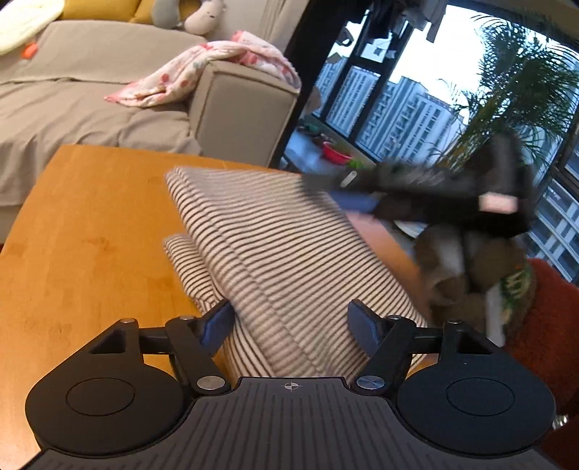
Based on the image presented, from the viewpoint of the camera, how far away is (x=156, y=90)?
2.114ft

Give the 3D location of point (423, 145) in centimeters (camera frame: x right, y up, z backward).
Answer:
(121.3, 85.9, -215.7)

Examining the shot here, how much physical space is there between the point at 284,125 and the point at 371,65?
8.387 ft

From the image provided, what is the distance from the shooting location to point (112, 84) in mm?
742

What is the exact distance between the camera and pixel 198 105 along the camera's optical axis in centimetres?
60.4

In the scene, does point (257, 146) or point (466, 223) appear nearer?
point (466, 223)

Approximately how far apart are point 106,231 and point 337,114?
326.8cm

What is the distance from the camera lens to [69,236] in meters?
0.181

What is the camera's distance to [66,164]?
0.801 ft

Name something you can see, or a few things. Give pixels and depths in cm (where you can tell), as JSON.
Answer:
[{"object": "palm plant", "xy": [514, 109]}, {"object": "orange wooden table", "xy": [91, 235], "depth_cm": 19.5}, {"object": "pink blanket", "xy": [179, 71], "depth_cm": 63.6}, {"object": "beige sofa", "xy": [109, 109], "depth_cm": 56.0}, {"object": "folded striped garment", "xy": [275, 246]}]

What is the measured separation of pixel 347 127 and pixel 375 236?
2.846 metres

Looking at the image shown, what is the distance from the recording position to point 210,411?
1.98 inches

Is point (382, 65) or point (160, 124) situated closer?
point (160, 124)

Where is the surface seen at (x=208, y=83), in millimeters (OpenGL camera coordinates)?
(-193, 369, -543)

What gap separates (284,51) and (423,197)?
106.4cm

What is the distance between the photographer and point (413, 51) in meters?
1.964

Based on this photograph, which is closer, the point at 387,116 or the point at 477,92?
the point at 477,92

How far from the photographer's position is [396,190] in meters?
0.157
